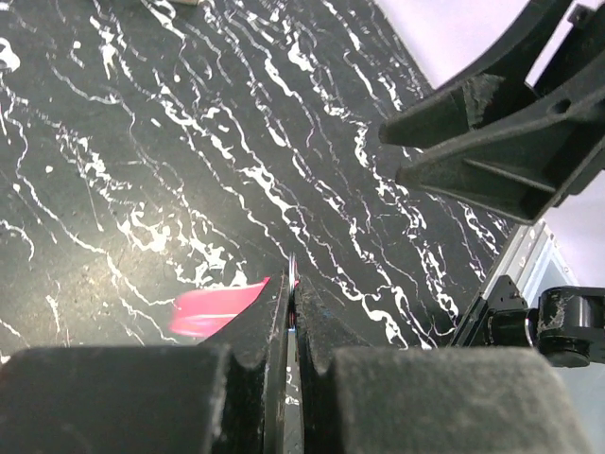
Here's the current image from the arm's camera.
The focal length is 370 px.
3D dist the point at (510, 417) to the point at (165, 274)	32 cm
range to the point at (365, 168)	49 cm
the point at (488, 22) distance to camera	56 cm
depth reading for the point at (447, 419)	3 cm
